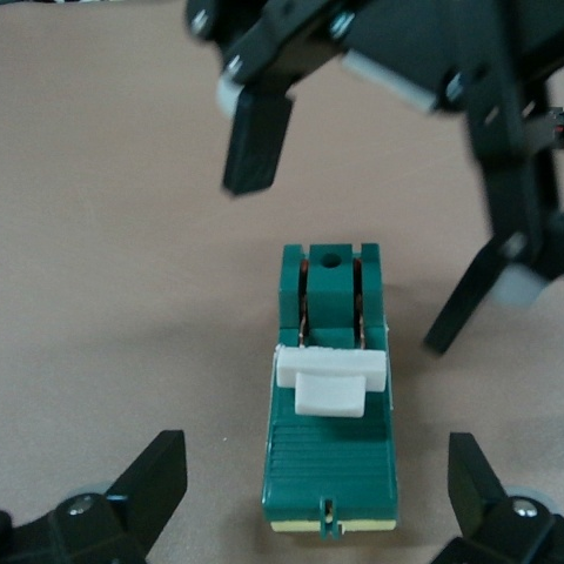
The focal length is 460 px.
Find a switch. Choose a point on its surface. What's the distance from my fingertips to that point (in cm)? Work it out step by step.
Where the fingertips would meet: at (317, 459), depth: about 16.4 cm
Switch: at (331, 471), depth: about 14.5 cm
Forward = object depth - fingertip depth = 14.5 - 16.4 = -1.9 cm
Right of the fingertips: about 0.6 cm
Down from the fingertips: about -0.3 cm
Straight-line distance = sqrt(forward^2 + right^2 + down^2) = sqrt((-1.9)^2 + 0.6^2 + (-0.3)^2) = 2.0 cm
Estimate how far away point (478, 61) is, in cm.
10.5
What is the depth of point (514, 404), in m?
0.192
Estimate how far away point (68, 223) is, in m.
0.280
